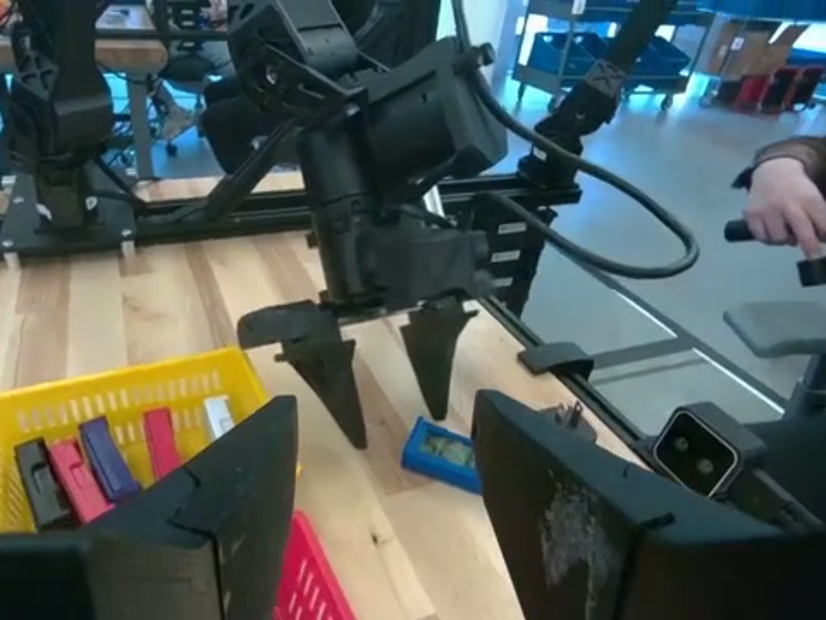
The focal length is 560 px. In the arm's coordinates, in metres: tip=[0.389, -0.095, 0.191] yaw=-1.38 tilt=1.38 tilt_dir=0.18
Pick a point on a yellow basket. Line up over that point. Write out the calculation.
Yellow basket: at (24, 414)
Going straight down, the gripper lands: below the picture
Error right in the picture ≈ -0.186 m
Error up in the picture ≈ 0.157 m
Picture right, in the arm's axes = (cos(yaw), sin(yaw)) = (cos(-1.38), sin(-1.38)) = (0.190, -0.982)
Picture up, in the arm's axes = (-sin(yaw), cos(yaw)) = (0.982, 0.190)
Move = error right × picture right + error up × picture up = -0.186 × (0.190, -0.982) + 0.157 × (0.982, 0.190) = (0.119, 0.212) m
Target = tip + move = (0.389, -0.095) + (0.119, 0.212) = (0.508, 0.117) m
Length of the move = √(0.119² + 0.212²) = 0.243 m
Lined up before moving (within 0.02 m)? 0.243 ≥ 0.02, so no
